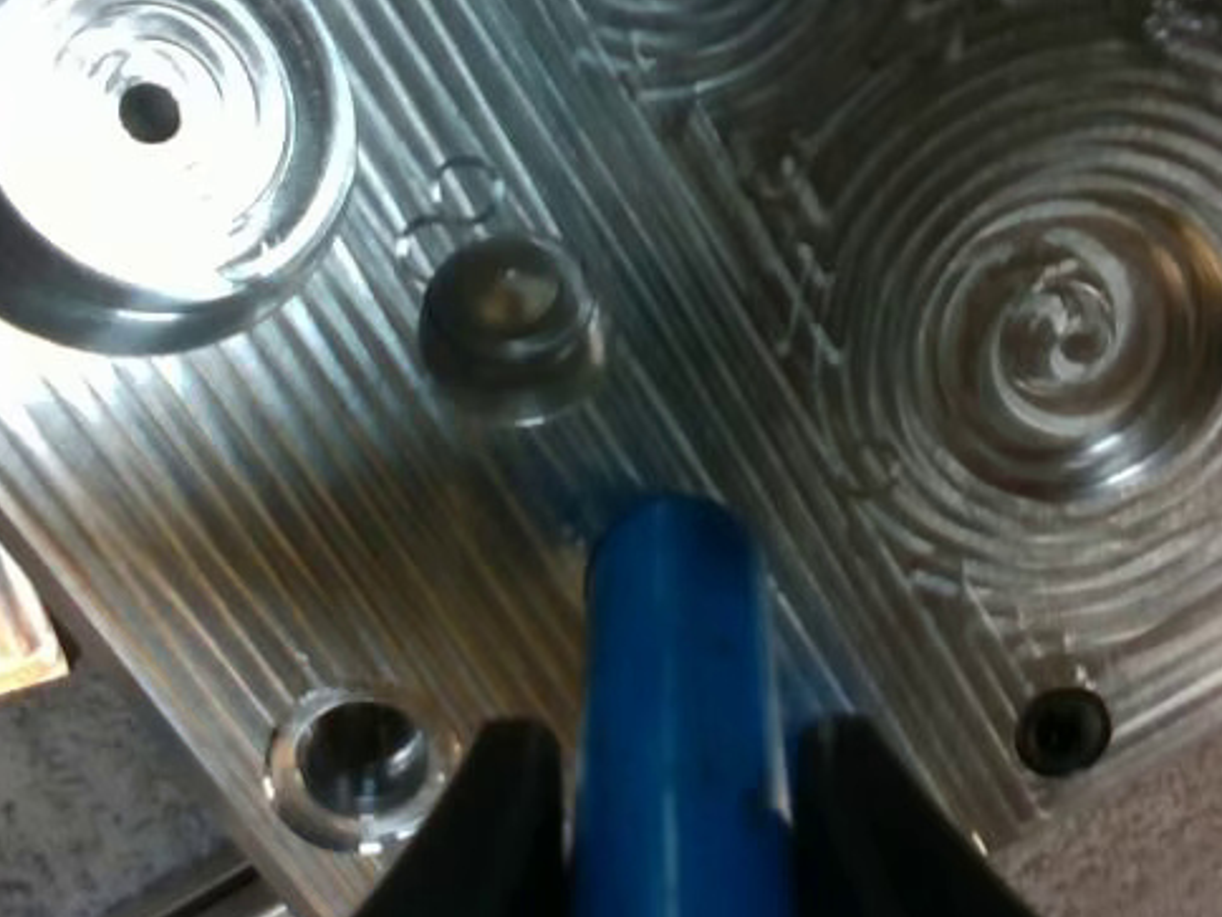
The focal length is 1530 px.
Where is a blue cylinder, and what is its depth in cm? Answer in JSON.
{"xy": [680, 867], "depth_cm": 9.5}
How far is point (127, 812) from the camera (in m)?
0.217
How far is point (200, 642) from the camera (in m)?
0.151
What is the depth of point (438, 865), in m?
0.087
